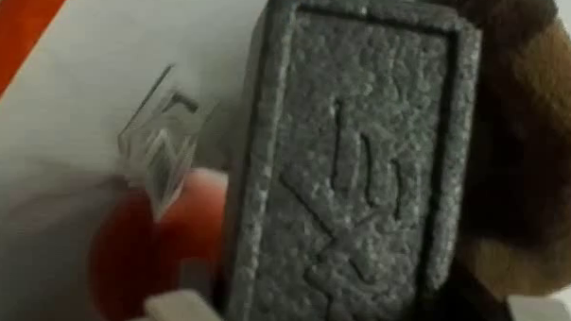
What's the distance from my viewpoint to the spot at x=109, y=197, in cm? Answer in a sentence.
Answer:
The spot at x=109, y=197 has a depth from the camera of 27.9 cm.
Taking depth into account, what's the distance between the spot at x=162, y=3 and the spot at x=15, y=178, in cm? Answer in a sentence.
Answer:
A string stretched from the spot at x=162, y=3 to the spot at x=15, y=178 would measure 9.4 cm.
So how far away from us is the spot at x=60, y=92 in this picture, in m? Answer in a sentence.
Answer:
The distance from the camera to the spot at x=60, y=92 is 0.258 m.
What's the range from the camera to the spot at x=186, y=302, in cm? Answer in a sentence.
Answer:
The z-distance from the camera to the spot at x=186, y=302 is 12.8 cm.
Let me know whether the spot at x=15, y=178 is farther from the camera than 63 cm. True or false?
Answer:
false
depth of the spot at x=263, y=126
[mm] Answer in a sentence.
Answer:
The estimated depth of the spot at x=263, y=126 from the camera is 146 mm.
